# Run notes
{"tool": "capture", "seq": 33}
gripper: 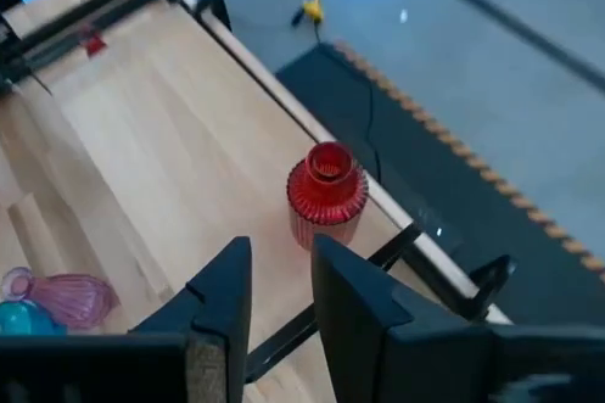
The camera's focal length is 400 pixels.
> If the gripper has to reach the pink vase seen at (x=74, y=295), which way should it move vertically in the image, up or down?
down
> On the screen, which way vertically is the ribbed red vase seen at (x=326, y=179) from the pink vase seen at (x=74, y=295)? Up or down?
up
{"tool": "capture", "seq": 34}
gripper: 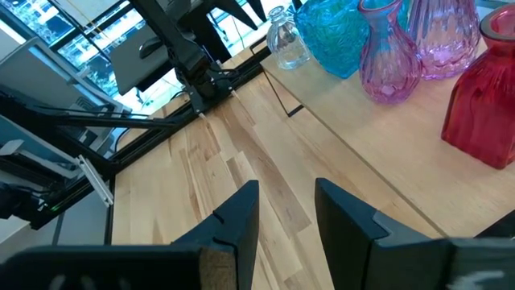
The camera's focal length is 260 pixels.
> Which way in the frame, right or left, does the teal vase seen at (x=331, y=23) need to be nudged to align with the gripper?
left
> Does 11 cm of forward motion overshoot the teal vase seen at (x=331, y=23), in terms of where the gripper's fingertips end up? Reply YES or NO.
NO
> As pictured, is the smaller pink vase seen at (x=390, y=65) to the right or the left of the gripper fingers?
right
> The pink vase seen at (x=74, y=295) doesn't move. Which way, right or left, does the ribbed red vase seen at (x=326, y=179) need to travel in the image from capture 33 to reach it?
left
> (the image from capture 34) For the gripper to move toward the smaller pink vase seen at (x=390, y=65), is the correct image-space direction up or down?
up
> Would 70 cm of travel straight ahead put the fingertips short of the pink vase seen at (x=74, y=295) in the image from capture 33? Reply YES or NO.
NO
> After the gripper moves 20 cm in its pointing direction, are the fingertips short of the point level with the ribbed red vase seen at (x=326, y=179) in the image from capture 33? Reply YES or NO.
NO
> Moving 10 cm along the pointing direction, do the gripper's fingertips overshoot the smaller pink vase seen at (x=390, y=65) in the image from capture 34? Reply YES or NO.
NO
